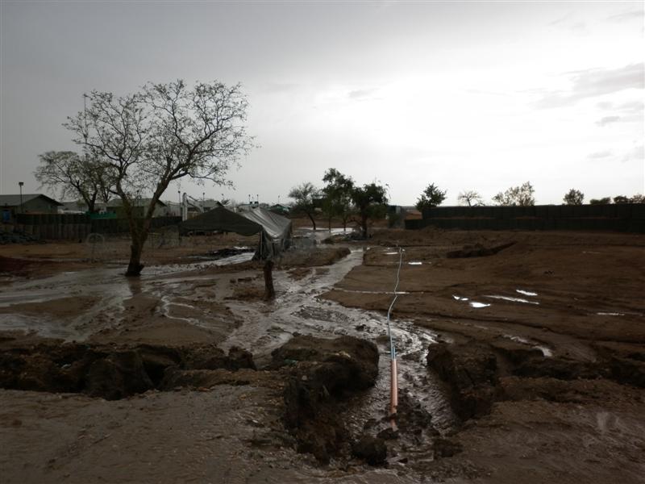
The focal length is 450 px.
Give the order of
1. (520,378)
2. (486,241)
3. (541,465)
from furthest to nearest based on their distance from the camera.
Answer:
(486,241) → (520,378) → (541,465)

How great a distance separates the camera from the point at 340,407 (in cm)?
518

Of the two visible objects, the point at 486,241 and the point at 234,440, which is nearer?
the point at 234,440

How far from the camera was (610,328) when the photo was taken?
8.09 meters

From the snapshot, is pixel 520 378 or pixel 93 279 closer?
pixel 520 378

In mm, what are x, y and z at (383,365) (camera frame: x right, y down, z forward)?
(921, 1860, 6797)

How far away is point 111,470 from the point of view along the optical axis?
126 inches

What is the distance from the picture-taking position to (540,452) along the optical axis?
374 cm

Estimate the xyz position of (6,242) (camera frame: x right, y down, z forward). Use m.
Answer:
(-22.21, 0.03, 31.53)

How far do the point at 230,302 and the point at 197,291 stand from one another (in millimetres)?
2130

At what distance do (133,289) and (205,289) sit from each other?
2.22 meters

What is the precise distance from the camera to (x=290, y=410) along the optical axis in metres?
4.21

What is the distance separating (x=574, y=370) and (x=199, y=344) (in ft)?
17.2

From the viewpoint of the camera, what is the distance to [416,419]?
486 centimetres

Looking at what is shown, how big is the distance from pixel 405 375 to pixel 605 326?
14.7ft

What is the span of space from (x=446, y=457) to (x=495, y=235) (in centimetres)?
2768

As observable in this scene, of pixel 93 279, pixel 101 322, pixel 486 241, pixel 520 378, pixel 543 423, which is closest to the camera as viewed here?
pixel 543 423

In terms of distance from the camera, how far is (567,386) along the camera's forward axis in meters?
5.03

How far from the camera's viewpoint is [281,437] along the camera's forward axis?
150 inches

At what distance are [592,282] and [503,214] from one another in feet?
67.9

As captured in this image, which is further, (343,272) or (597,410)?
(343,272)

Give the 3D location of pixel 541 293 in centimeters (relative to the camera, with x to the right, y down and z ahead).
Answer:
(579, 135, 1188)

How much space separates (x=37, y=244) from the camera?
3181 cm
